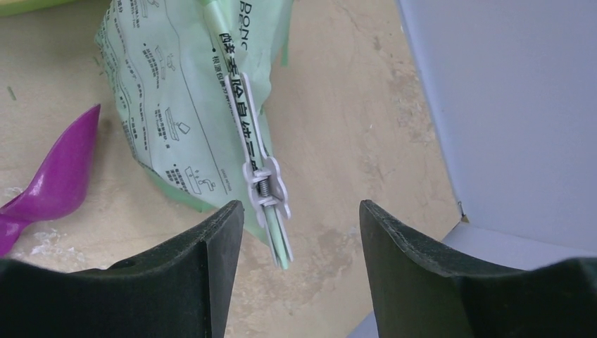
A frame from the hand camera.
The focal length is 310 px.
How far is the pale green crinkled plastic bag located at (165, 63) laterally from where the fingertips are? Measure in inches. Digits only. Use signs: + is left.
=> +3.8
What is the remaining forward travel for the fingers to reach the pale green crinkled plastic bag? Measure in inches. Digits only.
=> 4.4
